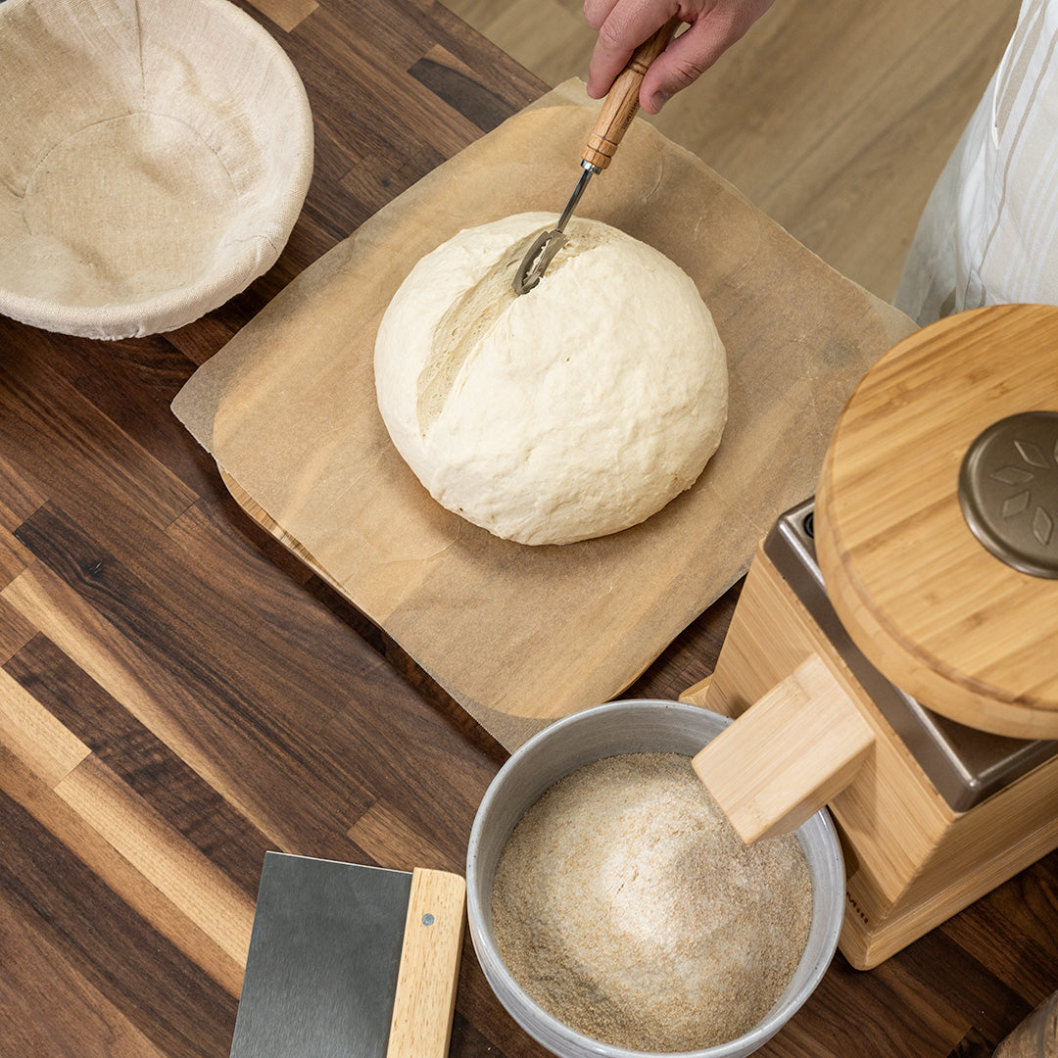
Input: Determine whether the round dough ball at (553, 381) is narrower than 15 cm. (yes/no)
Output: no
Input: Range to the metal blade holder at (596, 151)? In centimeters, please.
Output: 91.5 cm
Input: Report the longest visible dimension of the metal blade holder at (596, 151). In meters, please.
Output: 0.181 m
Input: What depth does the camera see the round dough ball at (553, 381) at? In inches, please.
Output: 36.6 in
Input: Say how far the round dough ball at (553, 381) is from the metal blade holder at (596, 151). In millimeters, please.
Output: 133 mm
